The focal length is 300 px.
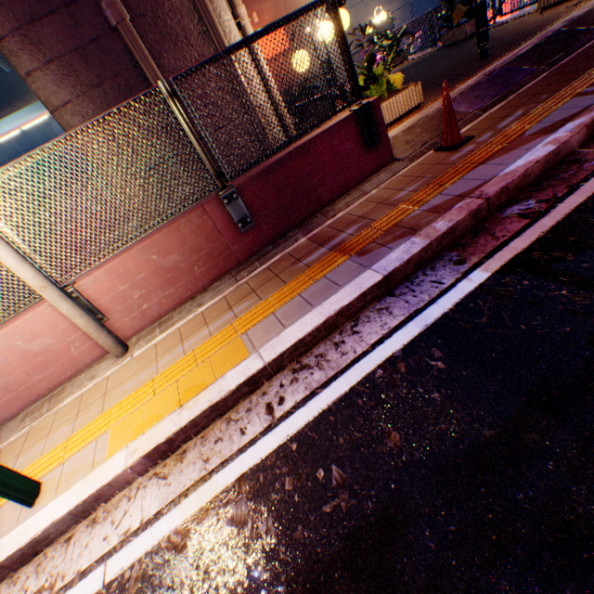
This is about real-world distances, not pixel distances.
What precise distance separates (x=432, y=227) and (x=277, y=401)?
7.56 ft

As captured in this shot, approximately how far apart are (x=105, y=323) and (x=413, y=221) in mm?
4052

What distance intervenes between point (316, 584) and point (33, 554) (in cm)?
239

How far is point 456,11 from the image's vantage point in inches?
386

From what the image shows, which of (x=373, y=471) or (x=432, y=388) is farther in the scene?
(x=432, y=388)

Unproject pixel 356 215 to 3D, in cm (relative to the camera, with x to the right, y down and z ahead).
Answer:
(82, -111, 405)

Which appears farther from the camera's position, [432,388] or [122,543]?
[122,543]

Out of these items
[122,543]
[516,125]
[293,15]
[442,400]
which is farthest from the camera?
[516,125]

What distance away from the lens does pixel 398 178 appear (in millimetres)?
4387

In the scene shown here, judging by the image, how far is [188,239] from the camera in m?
3.97

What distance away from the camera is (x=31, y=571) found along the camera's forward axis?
229 cm

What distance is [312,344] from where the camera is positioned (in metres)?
2.76

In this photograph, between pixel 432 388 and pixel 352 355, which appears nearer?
pixel 432 388

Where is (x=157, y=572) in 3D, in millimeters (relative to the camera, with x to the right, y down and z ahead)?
(-893, 1760, 1899)

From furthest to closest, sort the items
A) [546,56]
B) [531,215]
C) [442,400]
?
[546,56] > [531,215] > [442,400]

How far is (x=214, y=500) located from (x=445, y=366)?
189cm

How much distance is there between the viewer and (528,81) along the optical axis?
5.05 m

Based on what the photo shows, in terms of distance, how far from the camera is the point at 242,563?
5.67ft

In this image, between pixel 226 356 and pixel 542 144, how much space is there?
419 centimetres

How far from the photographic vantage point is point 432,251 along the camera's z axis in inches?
117

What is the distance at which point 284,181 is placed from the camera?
13.8 feet

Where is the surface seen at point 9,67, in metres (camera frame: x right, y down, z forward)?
(-16.49, -13.18, 17.05)

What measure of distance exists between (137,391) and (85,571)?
142 centimetres
